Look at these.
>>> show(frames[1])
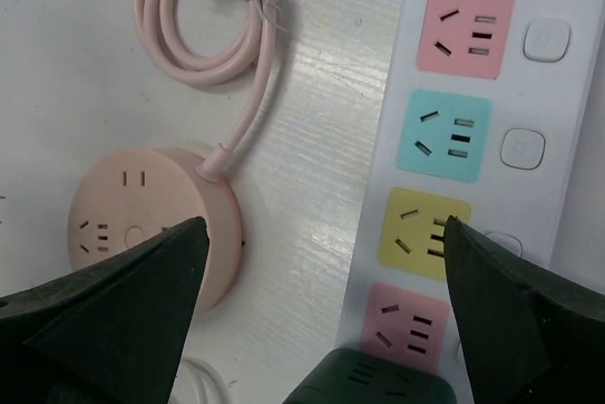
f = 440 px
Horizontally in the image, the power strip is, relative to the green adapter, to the right.
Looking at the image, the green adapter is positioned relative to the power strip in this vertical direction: down.
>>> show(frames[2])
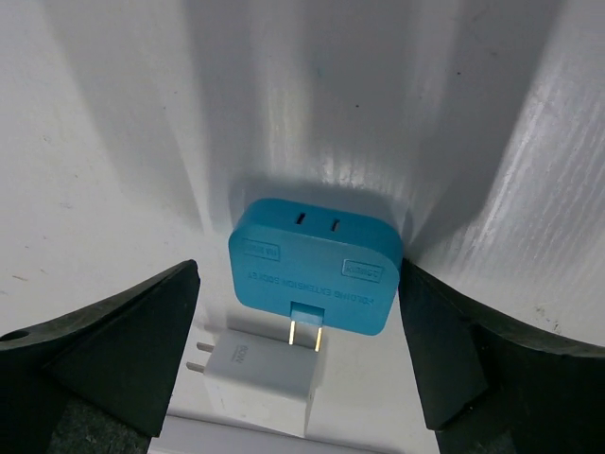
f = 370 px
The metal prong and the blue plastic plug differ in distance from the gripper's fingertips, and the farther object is the metal prong.
